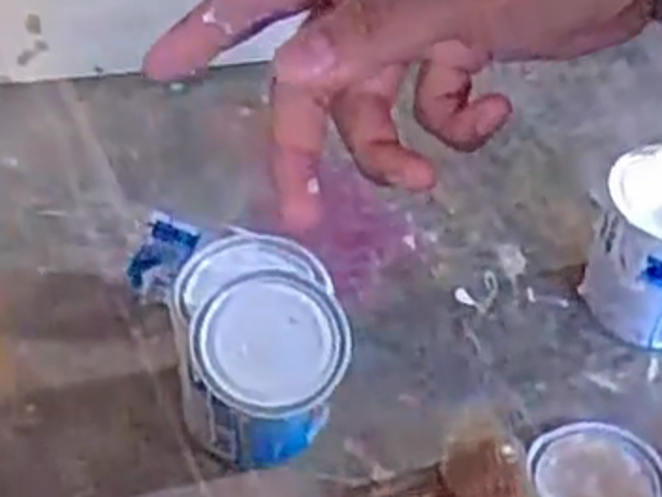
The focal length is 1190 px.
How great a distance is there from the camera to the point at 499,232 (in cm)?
100.5

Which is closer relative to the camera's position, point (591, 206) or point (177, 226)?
point (177, 226)

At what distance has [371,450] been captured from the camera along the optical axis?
87.1 cm

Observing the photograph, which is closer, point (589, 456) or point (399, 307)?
point (589, 456)

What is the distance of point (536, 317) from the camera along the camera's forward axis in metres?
0.95

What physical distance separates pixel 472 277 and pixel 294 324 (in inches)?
10.40

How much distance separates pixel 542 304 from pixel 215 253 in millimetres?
290

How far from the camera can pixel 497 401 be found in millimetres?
900

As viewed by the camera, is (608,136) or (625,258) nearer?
(625,258)

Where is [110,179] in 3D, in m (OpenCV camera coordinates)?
(-0.196, -0.061, 1.060)

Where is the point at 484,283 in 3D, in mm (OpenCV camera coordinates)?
(127, 29, 986)

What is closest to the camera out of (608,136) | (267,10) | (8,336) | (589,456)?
(267,10)

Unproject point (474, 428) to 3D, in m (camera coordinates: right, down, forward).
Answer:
(0.103, 0.129, 0.856)

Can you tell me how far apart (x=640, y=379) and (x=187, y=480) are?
0.35 m

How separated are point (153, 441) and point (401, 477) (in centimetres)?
18.6

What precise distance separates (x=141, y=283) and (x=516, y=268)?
1.011 feet

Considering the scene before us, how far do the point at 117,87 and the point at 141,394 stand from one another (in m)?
0.35

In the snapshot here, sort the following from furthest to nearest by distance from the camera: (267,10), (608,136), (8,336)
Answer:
(608,136), (8,336), (267,10)

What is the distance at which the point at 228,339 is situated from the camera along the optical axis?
75.4 centimetres

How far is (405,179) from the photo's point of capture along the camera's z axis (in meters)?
0.39

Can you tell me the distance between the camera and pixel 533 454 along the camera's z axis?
2.789 ft

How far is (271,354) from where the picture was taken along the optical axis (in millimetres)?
759

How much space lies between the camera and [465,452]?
2.632 ft
